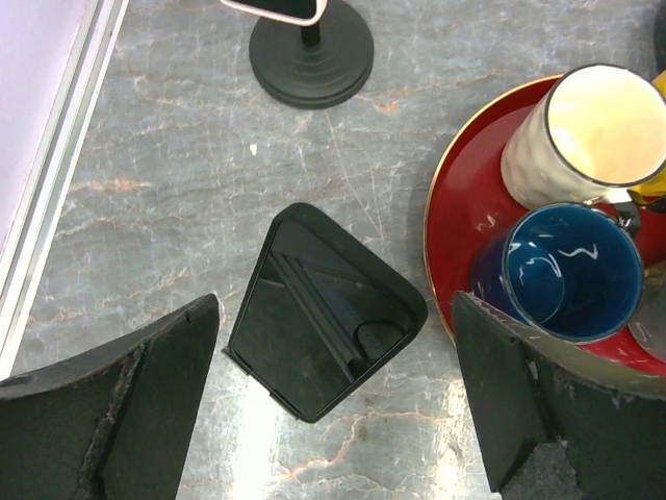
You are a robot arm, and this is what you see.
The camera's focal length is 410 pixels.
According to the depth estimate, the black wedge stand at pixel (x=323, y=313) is 7.2 in from the camera.
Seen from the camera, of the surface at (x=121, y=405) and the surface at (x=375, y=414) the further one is the surface at (x=375, y=414).
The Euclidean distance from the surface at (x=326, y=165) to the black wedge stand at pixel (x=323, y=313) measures 7.8 in.
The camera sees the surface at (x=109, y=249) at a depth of 13.3 in.
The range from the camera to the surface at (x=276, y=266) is 7.2 in.
